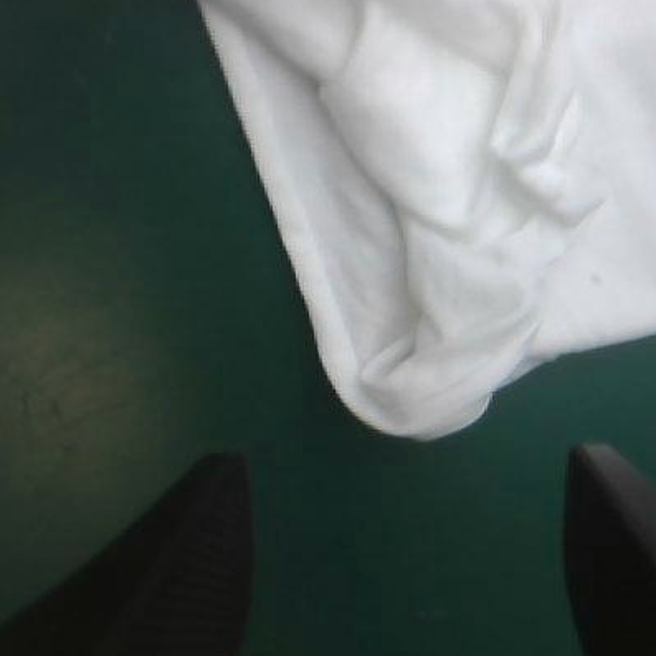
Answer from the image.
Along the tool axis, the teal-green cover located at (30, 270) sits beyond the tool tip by 4.1 in.
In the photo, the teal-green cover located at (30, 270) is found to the left of the gripper.
